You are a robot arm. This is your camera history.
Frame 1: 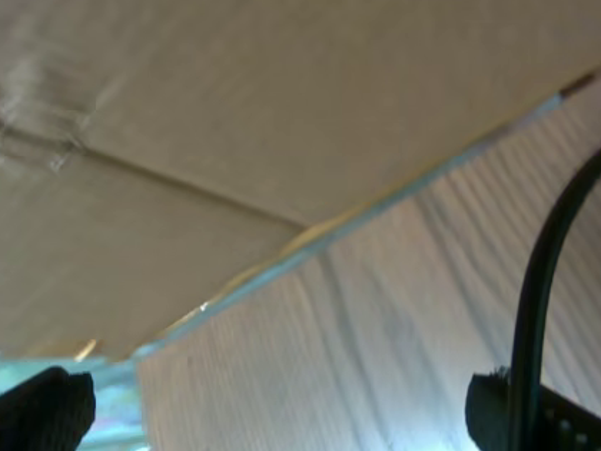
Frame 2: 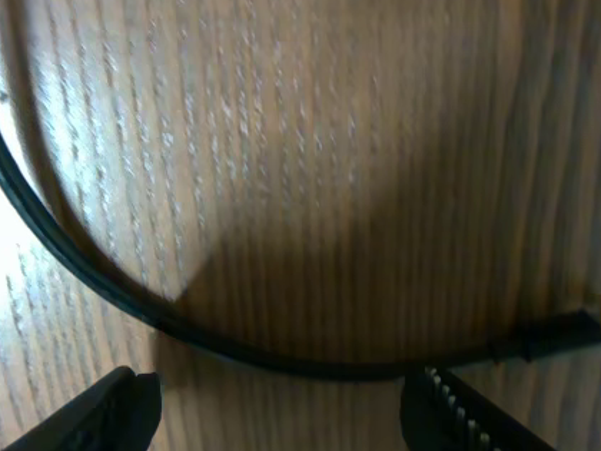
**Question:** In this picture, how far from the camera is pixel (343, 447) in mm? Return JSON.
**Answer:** {"answer_mm": 119}

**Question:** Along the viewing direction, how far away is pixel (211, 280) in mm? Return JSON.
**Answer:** {"answer_mm": 100}

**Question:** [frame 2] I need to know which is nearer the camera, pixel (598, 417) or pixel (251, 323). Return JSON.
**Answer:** {"answer": "pixel (251, 323)"}

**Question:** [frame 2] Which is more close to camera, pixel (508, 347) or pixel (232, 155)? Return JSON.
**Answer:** {"answer": "pixel (232, 155)"}

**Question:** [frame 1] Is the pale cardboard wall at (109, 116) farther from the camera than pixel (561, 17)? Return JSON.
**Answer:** {"answer": false}

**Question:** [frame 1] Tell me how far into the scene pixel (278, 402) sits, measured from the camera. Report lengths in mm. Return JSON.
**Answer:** {"answer_mm": 282}

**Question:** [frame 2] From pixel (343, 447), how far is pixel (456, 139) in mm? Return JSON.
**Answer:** {"answer_mm": 81}

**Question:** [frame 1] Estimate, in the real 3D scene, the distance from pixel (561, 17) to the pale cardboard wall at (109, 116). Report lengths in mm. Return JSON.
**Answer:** {"answer_mm": 177}

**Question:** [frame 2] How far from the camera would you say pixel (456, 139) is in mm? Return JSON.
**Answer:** {"answer_mm": 103}

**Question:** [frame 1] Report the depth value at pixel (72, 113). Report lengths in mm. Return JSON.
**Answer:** {"answer_mm": 149}

